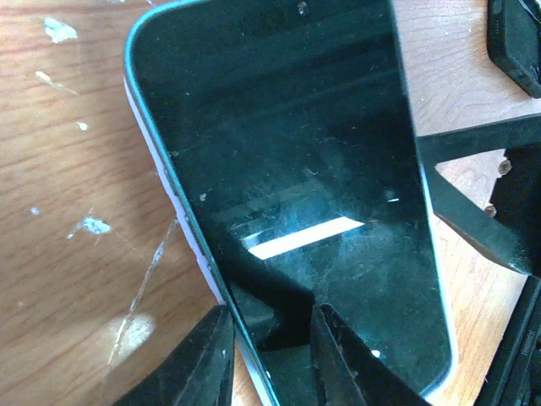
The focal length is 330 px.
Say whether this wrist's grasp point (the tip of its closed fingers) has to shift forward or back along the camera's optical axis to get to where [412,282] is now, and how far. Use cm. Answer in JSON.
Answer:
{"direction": "forward", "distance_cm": 1.9}

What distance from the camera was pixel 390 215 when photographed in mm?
108

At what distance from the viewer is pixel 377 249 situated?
0.351 ft

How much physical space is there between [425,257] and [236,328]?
0.070 meters

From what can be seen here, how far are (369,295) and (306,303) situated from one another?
0.023 metres

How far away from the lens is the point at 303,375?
0.102 meters

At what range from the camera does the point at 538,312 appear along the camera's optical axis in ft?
1.092

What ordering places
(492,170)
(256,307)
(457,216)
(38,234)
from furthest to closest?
(492,170) > (457,216) > (256,307) > (38,234)

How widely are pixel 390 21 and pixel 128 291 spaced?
0.357 feet

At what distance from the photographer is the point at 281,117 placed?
90 mm

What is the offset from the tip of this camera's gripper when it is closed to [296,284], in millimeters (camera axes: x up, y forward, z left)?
(11, 2, -7)

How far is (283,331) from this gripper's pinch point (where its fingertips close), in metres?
0.005

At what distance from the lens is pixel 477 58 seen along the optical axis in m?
0.247

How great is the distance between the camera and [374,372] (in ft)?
0.187

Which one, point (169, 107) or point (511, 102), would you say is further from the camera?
point (511, 102)

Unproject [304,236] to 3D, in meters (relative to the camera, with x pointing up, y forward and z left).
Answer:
(-0.009, 0.097, -0.011)

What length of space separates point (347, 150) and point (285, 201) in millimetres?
25

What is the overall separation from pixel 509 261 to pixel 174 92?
14.4 cm

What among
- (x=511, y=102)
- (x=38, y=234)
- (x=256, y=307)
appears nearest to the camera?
(x=38, y=234)

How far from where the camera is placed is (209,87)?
8.3cm

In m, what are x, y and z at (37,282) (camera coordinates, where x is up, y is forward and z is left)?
(-0.018, 0.073, 0.052)

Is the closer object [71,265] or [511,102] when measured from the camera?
[71,265]

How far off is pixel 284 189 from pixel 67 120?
2.22 inches

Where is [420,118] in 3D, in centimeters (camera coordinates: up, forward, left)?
(4.9, 18.9, -8.8)

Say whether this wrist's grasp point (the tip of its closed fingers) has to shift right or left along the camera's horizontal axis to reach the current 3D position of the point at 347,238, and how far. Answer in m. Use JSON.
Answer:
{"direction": "right", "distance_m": 0.023}

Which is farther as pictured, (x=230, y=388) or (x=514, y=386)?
(x=514, y=386)

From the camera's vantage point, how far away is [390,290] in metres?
0.111
